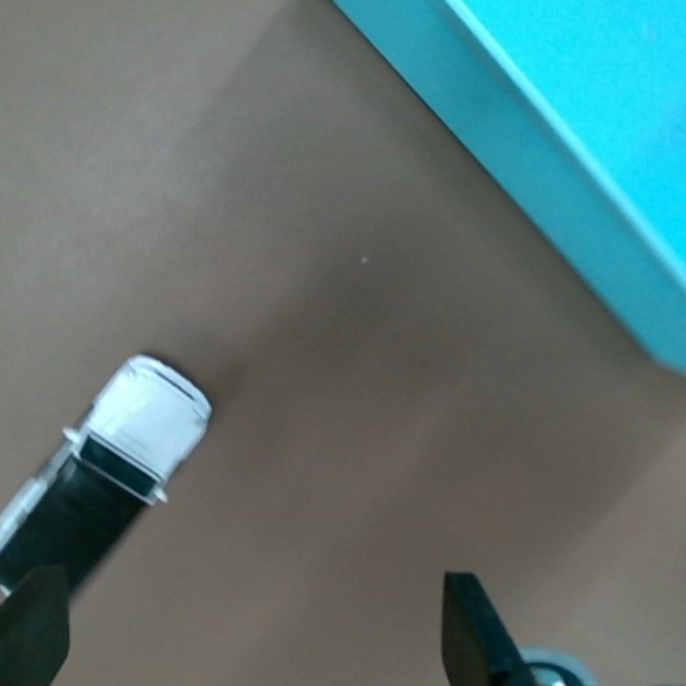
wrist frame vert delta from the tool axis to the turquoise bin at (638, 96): 18.0 cm up
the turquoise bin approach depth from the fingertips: 20.5 cm
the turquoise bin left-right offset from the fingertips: 19.7 cm right
